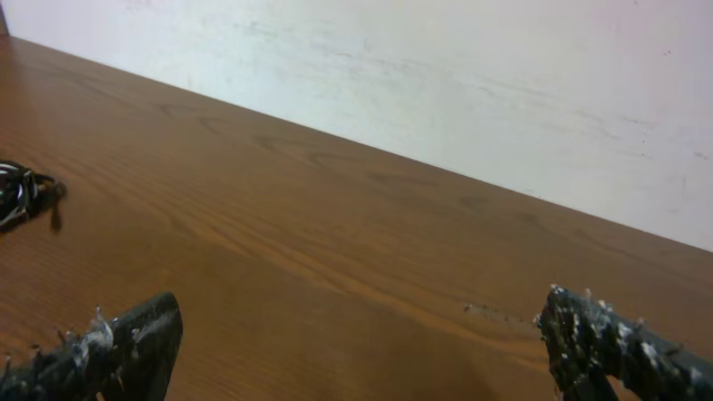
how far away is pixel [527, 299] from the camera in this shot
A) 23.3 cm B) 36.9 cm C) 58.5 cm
B) 36.9 cm
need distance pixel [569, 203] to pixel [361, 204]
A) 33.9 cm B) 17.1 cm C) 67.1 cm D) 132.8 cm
A) 33.9 cm
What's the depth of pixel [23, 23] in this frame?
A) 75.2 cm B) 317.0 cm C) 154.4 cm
A) 75.2 cm
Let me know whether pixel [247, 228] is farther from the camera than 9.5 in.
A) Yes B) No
A) Yes
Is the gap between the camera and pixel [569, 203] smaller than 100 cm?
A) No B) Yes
B) Yes
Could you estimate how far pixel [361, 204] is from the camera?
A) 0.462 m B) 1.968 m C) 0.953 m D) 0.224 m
A) 0.462 m
